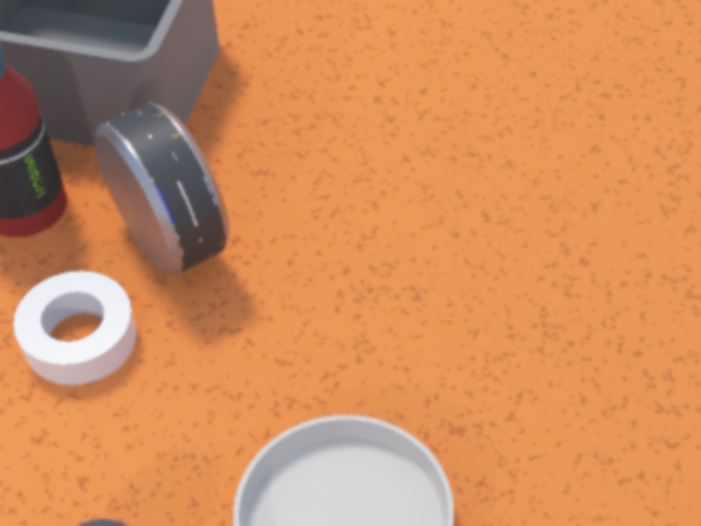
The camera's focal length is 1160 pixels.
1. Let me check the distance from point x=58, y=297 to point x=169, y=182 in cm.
8.8
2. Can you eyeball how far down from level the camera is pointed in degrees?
51
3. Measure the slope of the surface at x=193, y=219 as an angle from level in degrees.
69
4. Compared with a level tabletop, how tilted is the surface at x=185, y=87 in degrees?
90
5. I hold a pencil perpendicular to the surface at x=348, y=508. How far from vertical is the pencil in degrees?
0
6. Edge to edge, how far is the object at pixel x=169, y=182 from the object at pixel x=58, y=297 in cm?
2.5
